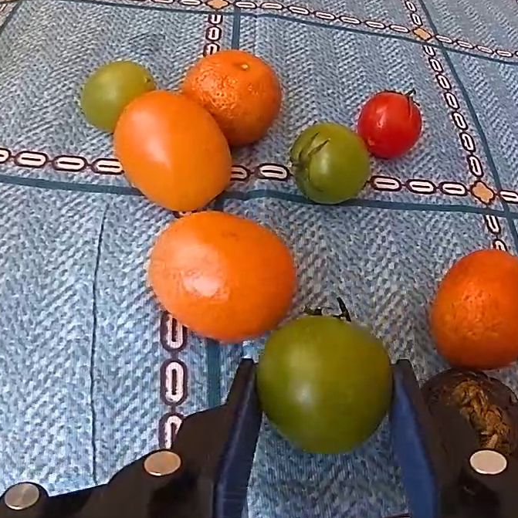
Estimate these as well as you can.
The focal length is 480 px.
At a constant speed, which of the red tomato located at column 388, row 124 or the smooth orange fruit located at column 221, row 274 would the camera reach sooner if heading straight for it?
the smooth orange fruit

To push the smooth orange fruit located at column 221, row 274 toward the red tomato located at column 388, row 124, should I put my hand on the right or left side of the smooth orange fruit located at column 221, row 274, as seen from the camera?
left

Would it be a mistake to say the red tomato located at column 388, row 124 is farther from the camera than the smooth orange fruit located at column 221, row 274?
no

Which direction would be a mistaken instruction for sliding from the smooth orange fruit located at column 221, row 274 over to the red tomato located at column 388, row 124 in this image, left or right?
left

